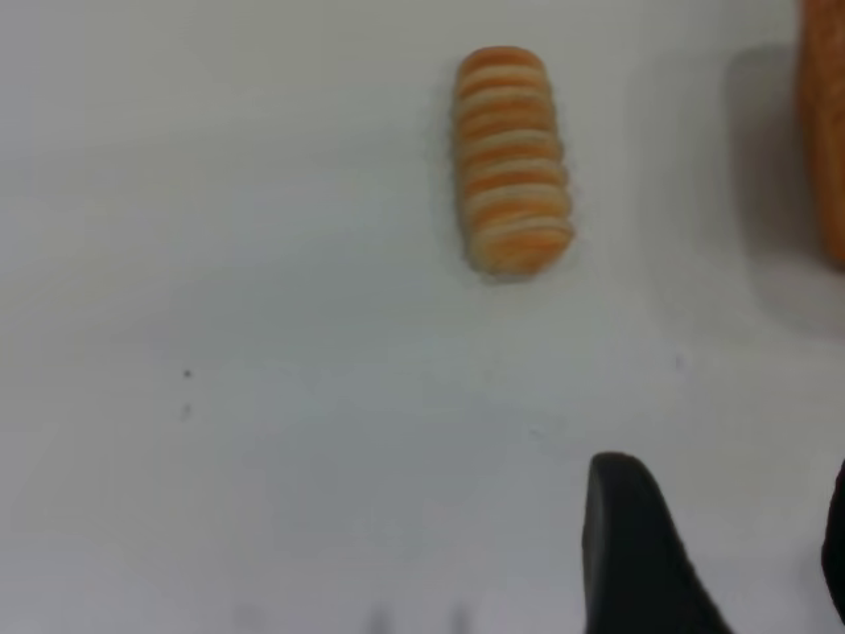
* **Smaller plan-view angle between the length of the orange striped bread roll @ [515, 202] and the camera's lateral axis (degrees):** 86
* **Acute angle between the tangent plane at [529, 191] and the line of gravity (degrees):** 87
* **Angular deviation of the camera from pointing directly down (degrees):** 22
